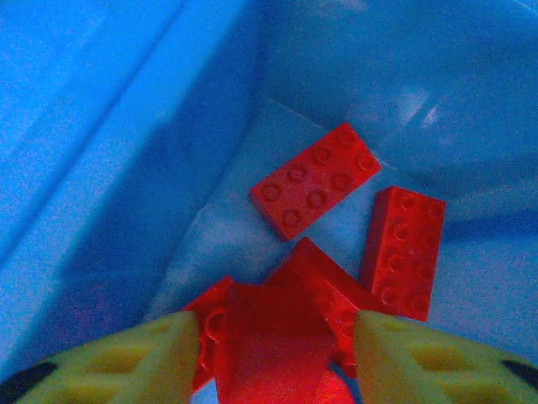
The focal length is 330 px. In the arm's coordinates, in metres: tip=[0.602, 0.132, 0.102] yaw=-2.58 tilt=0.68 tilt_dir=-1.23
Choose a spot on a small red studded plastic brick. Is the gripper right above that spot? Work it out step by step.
Small red studded plastic brick: at (208, 306)
Going straight down, the gripper lands at: (248, 303)
Offset right in the image ≈ -0.020 m
Offset up in the image ≈ 0.001 m
Image right, in the arm's axes = (cos(yaw), sin(yaw)) = (cos(-2.58), sin(-2.58)) = (-0.846, -0.533)
Image up, in the arm's axes = (-sin(yaw), cos(yaw)) = (0.533, -0.846)
Move = offset right * image right + offset up * image up = -0.020 * (-0.846, -0.533) + 0.001 * (0.533, -0.846) = (0.017, 0.010) m
Target = tip + move = (0.602, 0.132) + (0.017, 0.010) = (0.619, 0.142) m
Distance to move = sqrt(0.017^2 + 0.010^2) = 0.01972 m
Lined up (within 0.02 m)? 0.01972 < 0.02, so yes
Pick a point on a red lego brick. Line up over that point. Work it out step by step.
Red lego brick: at (292, 197)
Going straight down, the gripper lands at: (248, 303)
Offset right in the image ≈ 0.019 m
Offset up in the image ≈ 0.051 m
Image right, in the arm's axes = (cos(yaw), sin(yaw)) = (cos(-2.58), sin(-2.58)) = (-0.846, -0.533)
Image up, in the arm's axes = (-sin(yaw), cos(yaw)) = (0.533, -0.846)
Move = offset right * image right + offset up * image up = 0.019 * (-0.846, -0.533) + 0.051 * (0.533, -0.846) = (0.011, -0.053) m
Target = tip + move = (0.602, 0.132) + (0.011, -0.053) = (0.613, 0.079) m
Distance to move = sqrt(0.011^2 + (-0.053)^2) = 0.054 m
Lined up already (within 0.02 m)? 0.054 >= 0.02, so no
